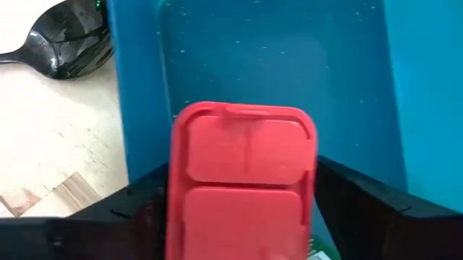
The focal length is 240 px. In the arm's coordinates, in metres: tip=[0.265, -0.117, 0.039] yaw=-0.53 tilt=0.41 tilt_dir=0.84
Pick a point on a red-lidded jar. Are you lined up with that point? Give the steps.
Red-lidded jar: pixel (242, 180)
Going straight down, the gripper lands at: (253, 169)
Gap right in the image ≈ -0.009 m
Gap up in the image ≈ 0.000 m
Image right, in the arm's axes = (cos(yaw), sin(yaw)) = (cos(-0.53), sin(-0.53)) = (0.863, -0.506)
Image up, in the arm's axes = (-sin(yaw), cos(yaw)) = (0.506, 0.863)
Move = gap right · image right + gap up · image up = -0.009 · (0.863, -0.506) + 0.000 · (0.506, 0.863) = (-0.008, 0.005) m
New position = tip + move = (0.265, -0.117) + (-0.008, 0.005) = (0.257, -0.112) m
Distance to move = √((-0.008)² + 0.005²) = 0.009 m
Lined up (within 0.02 m)? 0.009 < 0.02, so yes
